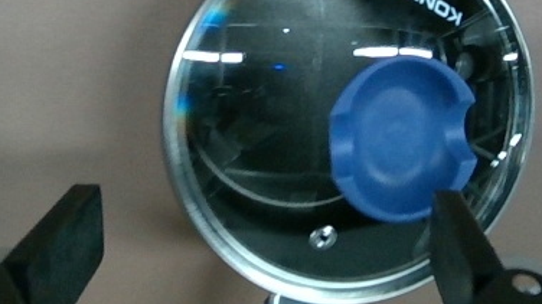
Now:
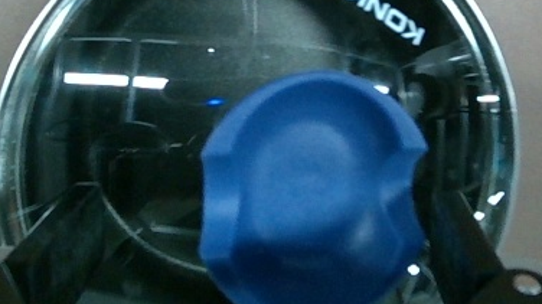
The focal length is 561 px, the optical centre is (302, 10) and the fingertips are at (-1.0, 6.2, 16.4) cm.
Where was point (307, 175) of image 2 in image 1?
[395, 123]
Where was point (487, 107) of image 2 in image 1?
[509, 65]
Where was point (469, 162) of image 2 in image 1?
[495, 111]
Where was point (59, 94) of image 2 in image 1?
[200, 80]
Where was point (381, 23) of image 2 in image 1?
[431, 12]
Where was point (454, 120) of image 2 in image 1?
[497, 81]
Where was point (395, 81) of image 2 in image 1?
[437, 47]
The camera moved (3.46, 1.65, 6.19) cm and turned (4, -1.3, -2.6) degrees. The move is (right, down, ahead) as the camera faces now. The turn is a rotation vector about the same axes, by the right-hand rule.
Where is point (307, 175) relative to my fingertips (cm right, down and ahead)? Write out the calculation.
In image 1: (395, 123)
Lens distortion: small
Corrected for the turn = (395, 123) rotated by (-4, 1.3, 2.6) degrees = (404, 169)
Shift in x = 404 - 307 = 97 px
Pixels from centre = 404 - 302 = 102 px
Depth = (focal length · move right - pixels from centre · move ahead) / shift = (561 · 3.46 - 102 · 6.19) / 97 = (1941.06 - 631.38) / 97 = 1309.68 / 97 = 13.5 cm
Right of the camera = (x - centre x) · depth / focal length = (307 - 302) · 13.5 / 561 = 0.1 cm
Down from the camera = (y - centre y) · depth / focal length = (175 - 10) · 13.5 / 561 = 4.0 cm
Offset = (right, down, depth) - fingertips = (0.1, 4.0, 13.5) - (-1.0, 6.2, 16.4) = (1.1, -2.2, -2.9) cm
Is that point where the fingertips would close? no
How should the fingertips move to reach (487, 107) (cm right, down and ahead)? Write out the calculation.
In image 1: (509, 65)
Lens distortion: small
Corrected for the turn = (509, 65) rotated by (-4, 1.3, 2.6) degrees = (522, 115)
Shift in x = 522 - 487 = 35 px
Pixels from centre = 522 - 302 = 220 px
Depth = (focal length · move right - pixels from centre · move ahead) / shift = (561 · 3.46 - 220 · 6.19) / 35 = (1941.06 - 1361.8) / 35 = 579.26 / 35 = 16.6 cm
Right of the camera = (x - centre x) · depth / focal length = (487 - 302) · 16.6 / 561 = 5.5 cm
Down from the camera = (y - centre y) · depth / focal length = (107 - 10) · 16.6 / 561 = 2.9 cm
Offset = (right, down, depth) - fingertips = (5.5, 2.9, 16.6) - (-1.0, 6.2, 16.4) = (6.5, -3.3, 0.2) cm
Is that point where the fingertips would close? no
